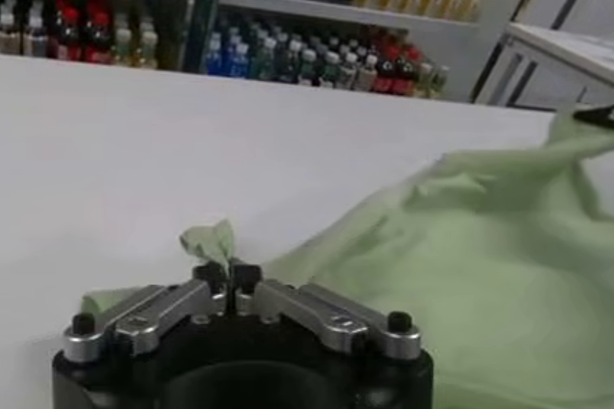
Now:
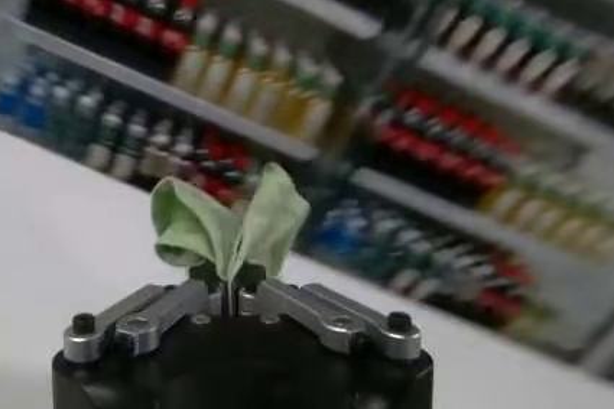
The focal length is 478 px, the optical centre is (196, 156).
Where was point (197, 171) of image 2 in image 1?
[58, 44]
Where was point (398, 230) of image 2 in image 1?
[281, 47]
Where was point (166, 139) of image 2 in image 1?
[12, 18]
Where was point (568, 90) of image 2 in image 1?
out of view
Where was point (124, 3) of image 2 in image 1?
out of view
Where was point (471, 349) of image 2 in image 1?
[336, 110]
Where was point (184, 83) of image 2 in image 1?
out of view
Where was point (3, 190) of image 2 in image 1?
out of view
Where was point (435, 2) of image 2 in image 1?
out of view
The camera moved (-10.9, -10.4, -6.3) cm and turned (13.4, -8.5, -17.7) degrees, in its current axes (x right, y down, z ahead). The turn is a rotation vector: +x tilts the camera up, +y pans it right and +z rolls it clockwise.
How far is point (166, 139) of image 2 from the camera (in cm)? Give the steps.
Match in image 1: (12, 18)
Lens distortion: small
With the camera's turn undone = (12, 18) rotated by (-13.4, 8.5, 17.7) degrees = (125, 101)
Shift in x = 125 - 166 = -41 px
Pixels from centre = 125 - 196 = -71 px
Depth = (focal length * move right - pixels from centre * move ahead) / shift = (478 * (-10.9) - (-71) * (-6.3)) / (-41) = (-5210.2 - 447.3) / (-41) = -5657.5 / (-41) = 138.0 cm
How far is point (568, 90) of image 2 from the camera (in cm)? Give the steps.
Match in image 1: out of view, so can't triangulate
Depth by eye: about 131.7 cm
